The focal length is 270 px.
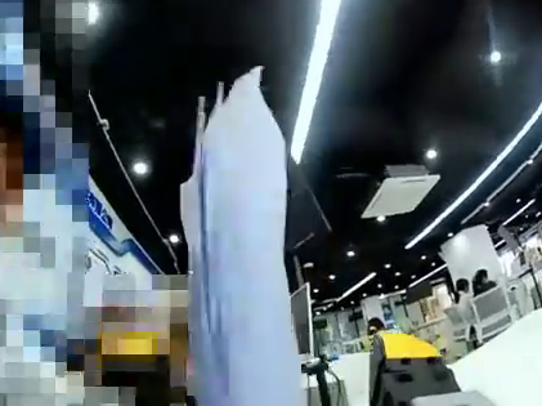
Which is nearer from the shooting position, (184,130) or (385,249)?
(184,130)

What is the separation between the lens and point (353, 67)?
2102mm

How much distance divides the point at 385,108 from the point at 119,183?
305.3 centimetres

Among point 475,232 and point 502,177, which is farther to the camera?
point 475,232

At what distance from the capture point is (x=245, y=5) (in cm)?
156.9

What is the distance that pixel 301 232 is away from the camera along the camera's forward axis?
0.885 meters

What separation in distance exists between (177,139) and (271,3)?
5.162 feet

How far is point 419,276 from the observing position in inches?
188.88

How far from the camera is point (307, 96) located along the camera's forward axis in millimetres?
1961

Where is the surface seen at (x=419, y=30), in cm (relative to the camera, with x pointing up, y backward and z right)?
(152.8, -175.3, 128.7)

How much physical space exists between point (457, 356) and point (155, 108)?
16.226 ft

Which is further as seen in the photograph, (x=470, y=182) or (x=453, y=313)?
(x=470, y=182)

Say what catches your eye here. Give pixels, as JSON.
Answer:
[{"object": "papers", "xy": [242, 302]}]

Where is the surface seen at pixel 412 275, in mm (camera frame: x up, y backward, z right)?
(-1444, -4837, 2885)

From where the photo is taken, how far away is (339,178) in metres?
3.354

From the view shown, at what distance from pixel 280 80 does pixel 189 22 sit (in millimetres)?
916

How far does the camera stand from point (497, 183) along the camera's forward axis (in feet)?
13.000

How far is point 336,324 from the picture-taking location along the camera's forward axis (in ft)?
15.553
